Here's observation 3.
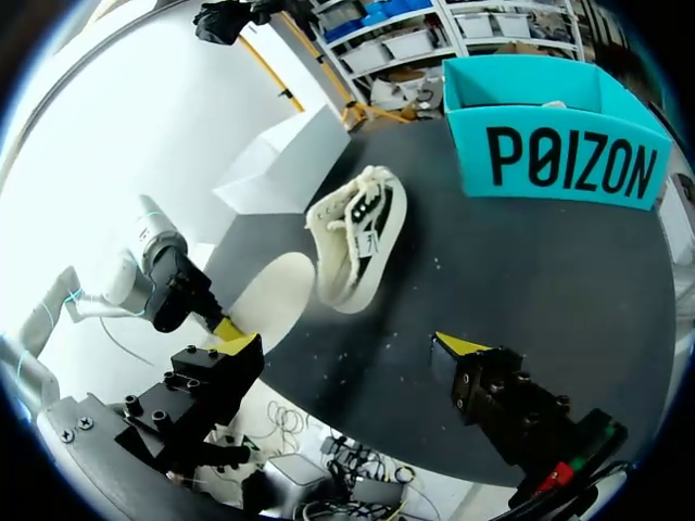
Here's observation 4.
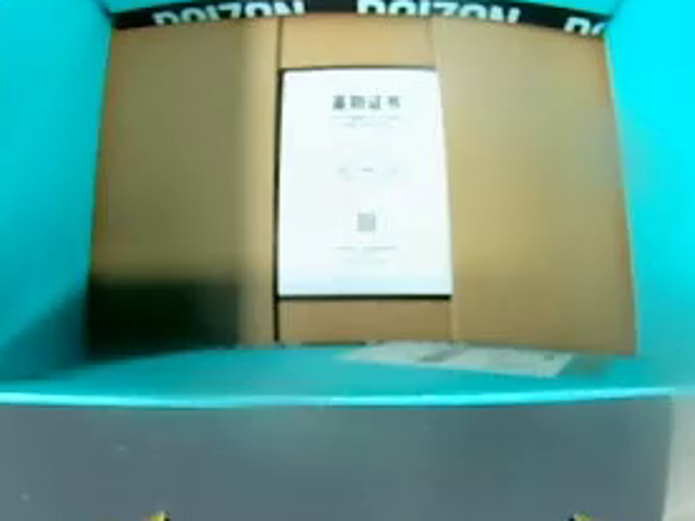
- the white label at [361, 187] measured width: 0.114 meters
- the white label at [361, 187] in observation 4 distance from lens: 0.347 meters
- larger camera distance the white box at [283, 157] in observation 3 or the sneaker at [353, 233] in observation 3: The white box
